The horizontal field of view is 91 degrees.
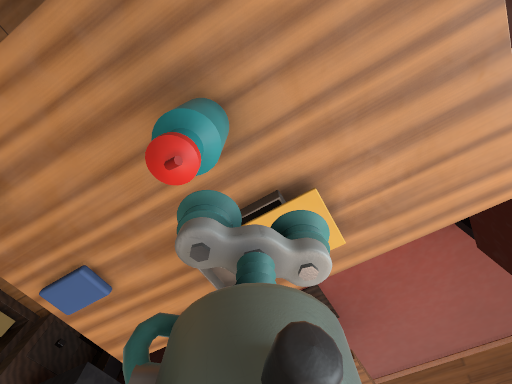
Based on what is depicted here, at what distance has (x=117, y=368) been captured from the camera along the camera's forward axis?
145.4cm

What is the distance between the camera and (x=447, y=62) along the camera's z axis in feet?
1.014

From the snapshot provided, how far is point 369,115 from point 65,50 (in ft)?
1.256

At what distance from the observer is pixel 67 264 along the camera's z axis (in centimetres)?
44.3

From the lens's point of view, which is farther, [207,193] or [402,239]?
[402,239]

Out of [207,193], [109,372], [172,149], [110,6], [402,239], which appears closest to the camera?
[207,193]

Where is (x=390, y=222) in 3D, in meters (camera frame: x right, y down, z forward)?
(0.218, 0.049, 0.411)

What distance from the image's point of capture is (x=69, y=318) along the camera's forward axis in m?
0.504

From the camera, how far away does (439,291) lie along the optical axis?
1.540 meters

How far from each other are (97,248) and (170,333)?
0.439m

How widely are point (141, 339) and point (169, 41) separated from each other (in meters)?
0.322

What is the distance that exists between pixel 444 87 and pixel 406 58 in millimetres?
66

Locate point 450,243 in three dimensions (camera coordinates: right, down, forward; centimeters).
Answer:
(105.9, 28.0, 137.9)

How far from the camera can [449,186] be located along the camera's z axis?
0.383m

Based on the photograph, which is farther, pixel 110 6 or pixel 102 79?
pixel 102 79

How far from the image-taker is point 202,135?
0.790 ft

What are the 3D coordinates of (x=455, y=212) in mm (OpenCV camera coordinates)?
(318, 33, 404)

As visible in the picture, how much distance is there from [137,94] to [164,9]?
0.332 feet

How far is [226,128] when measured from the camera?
1.003ft

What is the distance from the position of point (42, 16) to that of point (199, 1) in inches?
7.00

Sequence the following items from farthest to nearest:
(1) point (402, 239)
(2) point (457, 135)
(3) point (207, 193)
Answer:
(1) point (402, 239) > (2) point (457, 135) > (3) point (207, 193)

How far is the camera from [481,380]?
2011mm

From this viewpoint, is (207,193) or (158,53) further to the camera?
(158,53)
